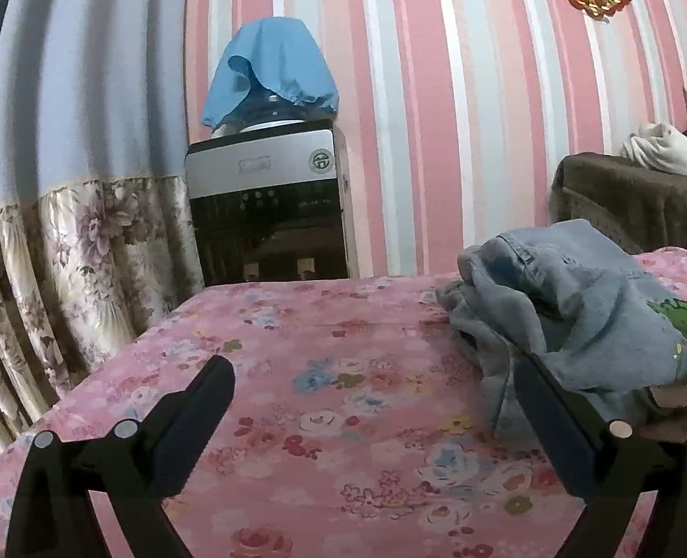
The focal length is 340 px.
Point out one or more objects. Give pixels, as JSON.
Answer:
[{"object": "floral curtain", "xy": [57, 251]}]

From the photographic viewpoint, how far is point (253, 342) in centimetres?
40.1

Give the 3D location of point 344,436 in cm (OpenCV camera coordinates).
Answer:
(-0.1, 11.8, 23.7)

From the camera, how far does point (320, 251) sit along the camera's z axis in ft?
2.527

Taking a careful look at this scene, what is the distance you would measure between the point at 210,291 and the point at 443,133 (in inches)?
29.88

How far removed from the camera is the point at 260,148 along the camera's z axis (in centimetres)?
66.4

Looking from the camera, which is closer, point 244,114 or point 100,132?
point 100,132

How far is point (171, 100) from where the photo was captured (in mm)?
864

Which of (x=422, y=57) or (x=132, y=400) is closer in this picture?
(x=132, y=400)

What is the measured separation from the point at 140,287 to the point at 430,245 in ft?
2.669

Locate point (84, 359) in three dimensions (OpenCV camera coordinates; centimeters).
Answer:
(-50.4, 16.1, 50.8)

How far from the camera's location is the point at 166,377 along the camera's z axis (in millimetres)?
329

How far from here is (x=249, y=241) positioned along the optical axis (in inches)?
29.65

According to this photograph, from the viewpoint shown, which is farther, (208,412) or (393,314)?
(393,314)

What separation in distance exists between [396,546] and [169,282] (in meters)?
0.803

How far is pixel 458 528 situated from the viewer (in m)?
0.143

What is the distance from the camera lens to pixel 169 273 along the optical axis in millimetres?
788

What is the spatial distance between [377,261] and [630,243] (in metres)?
0.730
